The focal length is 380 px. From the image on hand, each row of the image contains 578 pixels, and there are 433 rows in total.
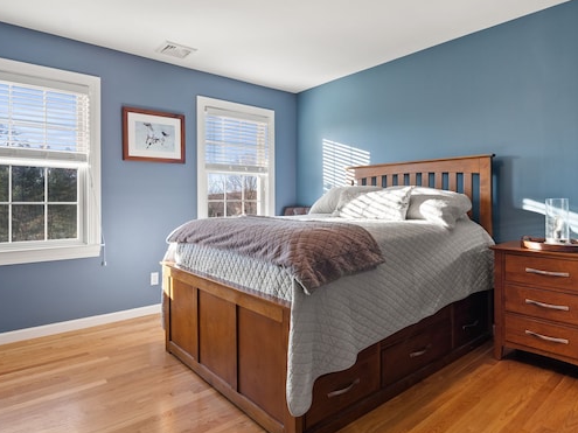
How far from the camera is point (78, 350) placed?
105 inches

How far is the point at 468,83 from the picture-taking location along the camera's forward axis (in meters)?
3.03

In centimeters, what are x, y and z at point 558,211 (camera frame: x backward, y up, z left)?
(-240, 3, -169)

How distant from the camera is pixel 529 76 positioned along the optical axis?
2.70 m

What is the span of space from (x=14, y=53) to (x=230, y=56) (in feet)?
5.48

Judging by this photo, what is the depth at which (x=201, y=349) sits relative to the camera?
2.23m

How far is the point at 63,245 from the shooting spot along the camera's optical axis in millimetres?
3077

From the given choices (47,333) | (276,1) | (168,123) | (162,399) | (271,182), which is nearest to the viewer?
(162,399)

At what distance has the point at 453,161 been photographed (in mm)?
3034

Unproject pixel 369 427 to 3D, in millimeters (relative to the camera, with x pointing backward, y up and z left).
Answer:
(-1770, -963, -367)

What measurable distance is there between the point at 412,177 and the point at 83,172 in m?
2.83

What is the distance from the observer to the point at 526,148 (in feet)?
9.00

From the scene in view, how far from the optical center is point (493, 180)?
2.92 metres

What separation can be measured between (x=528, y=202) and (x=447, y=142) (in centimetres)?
79

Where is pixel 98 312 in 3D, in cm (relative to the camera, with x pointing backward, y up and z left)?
(-323, -81, 162)

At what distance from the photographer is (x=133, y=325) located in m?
3.21

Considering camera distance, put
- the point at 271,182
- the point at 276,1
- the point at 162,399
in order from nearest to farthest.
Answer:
1. the point at 162,399
2. the point at 276,1
3. the point at 271,182

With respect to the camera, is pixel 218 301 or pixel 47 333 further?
pixel 47 333

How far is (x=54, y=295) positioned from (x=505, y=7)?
396cm

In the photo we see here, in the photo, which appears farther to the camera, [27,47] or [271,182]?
[271,182]

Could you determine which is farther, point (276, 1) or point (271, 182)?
point (271, 182)

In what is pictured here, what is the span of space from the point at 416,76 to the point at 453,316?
2.11 metres

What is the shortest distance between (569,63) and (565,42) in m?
0.15
